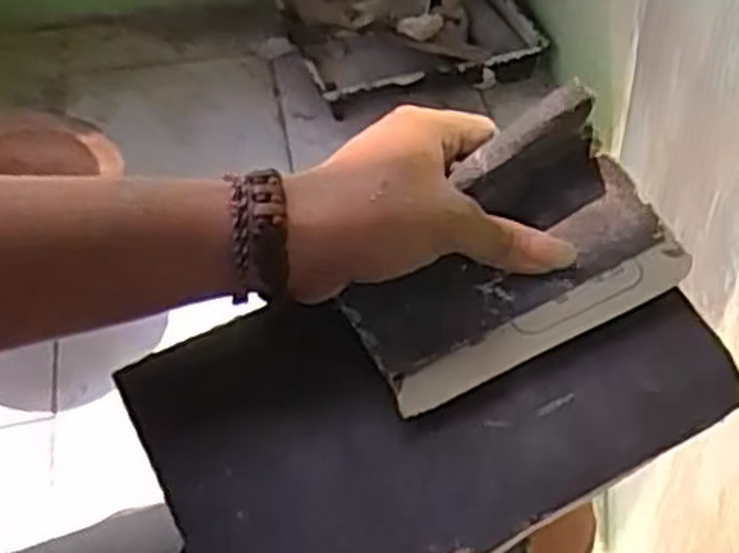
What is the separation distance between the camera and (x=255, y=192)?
1.167 feet

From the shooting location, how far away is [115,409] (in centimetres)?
110.2

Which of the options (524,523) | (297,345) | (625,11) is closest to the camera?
(524,523)

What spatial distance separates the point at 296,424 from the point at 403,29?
1148mm

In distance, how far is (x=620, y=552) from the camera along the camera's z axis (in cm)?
88.9

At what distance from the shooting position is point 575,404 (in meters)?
0.372

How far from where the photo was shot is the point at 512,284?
399mm

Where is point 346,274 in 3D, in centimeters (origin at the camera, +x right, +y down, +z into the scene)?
(-0.8, -0.1, 37.5)

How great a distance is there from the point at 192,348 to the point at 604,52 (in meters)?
1.117

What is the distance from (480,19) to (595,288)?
4.062 ft

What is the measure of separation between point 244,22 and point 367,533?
4.195ft

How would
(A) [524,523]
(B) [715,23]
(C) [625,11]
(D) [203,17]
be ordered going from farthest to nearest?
(D) [203,17], (C) [625,11], (B) [715,23], (A) [524,523]

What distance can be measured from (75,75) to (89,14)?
0.122 metres

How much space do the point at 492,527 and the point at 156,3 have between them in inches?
54.76

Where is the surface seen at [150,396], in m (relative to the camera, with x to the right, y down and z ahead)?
(-0.083, 0.047, 0.382)

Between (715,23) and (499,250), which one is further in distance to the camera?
(715,23)

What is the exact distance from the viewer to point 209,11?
1.557 metres

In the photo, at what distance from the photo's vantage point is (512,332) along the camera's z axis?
0.386 m

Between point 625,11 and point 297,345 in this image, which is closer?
point 297,345

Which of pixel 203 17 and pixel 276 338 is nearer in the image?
pixel 276 338

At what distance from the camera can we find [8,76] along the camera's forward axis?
153.7cm

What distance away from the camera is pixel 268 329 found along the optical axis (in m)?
0.393

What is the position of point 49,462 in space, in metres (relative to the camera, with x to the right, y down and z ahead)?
(-0.348, 0.206, 1.110)
